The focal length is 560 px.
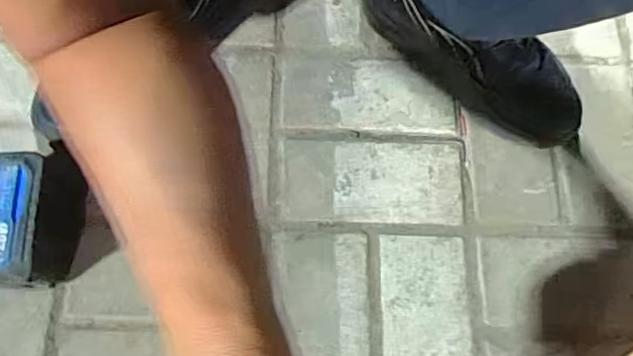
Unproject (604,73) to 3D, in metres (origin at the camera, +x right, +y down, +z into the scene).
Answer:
(0.319, -0.116, 0.639)

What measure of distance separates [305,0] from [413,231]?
0.953 feet

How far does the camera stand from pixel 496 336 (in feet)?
1.752

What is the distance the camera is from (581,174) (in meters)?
0.600

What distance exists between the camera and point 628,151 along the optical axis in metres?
0.612

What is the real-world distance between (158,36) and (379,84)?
1.190ft

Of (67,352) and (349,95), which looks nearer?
(67,352)

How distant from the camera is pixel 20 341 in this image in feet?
1.622

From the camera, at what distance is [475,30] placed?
1.590 ft

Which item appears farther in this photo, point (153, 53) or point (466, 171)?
point (466, 171)

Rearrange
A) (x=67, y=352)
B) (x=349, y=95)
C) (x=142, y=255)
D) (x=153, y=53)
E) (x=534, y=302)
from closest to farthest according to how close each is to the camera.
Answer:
1. (x=142, y=255)
2. (x=153, y=53)
3. (x=67, y=352)
4. (x=534, y=302)
5. (x=349, y=95)

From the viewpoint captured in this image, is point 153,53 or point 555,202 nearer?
point 153,53

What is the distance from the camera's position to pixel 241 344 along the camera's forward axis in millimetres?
200

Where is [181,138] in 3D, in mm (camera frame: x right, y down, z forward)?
(-63, -19, 258)

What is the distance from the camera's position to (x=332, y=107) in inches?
23.54

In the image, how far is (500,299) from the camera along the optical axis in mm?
548

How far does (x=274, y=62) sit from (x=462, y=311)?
1.057ft

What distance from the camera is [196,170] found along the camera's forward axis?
24.9cm

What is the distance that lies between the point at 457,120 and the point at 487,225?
0.383 ft

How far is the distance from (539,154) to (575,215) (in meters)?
0.073

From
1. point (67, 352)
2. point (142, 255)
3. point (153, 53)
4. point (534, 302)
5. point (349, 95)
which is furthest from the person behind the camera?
point (349, 95)

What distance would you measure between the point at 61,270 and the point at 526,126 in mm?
466

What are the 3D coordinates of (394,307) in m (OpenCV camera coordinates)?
(0.074, 0.124, 0.538)
